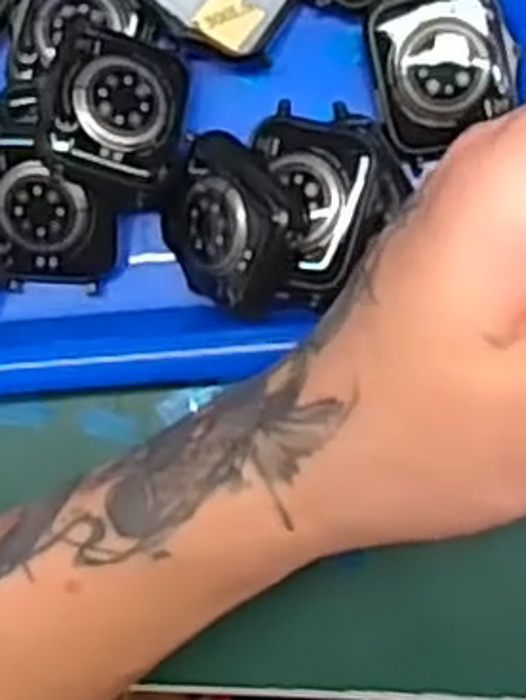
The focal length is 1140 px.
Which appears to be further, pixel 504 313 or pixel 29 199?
pixel 29 199

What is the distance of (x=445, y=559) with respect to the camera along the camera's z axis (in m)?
0.315

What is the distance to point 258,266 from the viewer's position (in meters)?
0.289

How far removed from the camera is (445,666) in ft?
1.034

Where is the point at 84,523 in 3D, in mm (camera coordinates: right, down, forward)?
(-38, 37, 246)

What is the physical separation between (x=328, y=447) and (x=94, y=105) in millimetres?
123

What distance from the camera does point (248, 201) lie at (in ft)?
0.938

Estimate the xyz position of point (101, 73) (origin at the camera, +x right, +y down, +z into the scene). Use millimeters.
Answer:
(-42, -71, 295)

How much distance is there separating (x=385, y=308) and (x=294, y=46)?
5.27 inches

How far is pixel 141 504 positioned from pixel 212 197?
0.091 m

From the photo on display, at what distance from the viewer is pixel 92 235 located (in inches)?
12.15

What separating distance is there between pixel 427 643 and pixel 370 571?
2.6cm

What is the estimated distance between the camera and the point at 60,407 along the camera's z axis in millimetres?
328

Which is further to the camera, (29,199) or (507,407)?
(29,199)

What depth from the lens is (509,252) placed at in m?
0.197

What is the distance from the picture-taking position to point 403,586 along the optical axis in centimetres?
31.4

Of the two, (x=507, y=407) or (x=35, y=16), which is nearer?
(x=507, y=407)

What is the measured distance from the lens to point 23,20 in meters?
0.315

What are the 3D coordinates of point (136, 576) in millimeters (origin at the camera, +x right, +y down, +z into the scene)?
(-27, 48, 242)

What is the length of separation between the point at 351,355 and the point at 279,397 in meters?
0.022

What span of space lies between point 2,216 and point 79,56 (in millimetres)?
47
